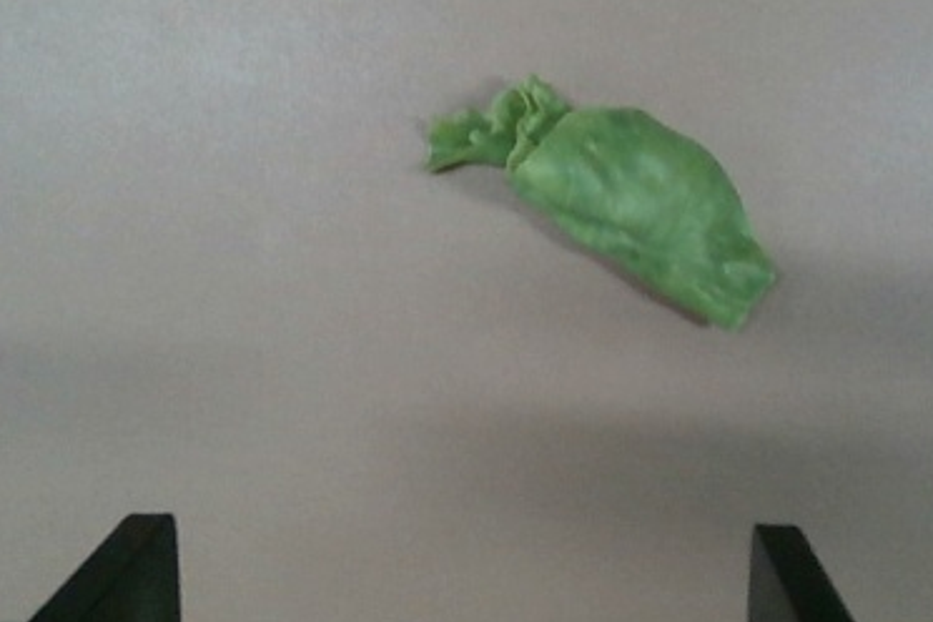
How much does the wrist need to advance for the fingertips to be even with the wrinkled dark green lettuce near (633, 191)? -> 18.7 cm.
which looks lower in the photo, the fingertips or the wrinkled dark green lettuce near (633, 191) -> The fingertips.
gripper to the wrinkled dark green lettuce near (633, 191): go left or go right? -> Right.
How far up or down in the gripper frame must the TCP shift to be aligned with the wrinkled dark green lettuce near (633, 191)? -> 5.0 cm up.
